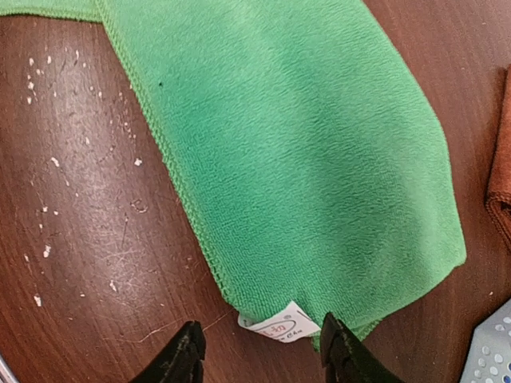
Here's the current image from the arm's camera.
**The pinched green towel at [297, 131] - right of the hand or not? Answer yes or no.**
yes

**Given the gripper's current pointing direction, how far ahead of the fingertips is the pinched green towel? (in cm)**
5.2cm

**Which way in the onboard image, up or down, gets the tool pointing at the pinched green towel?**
up

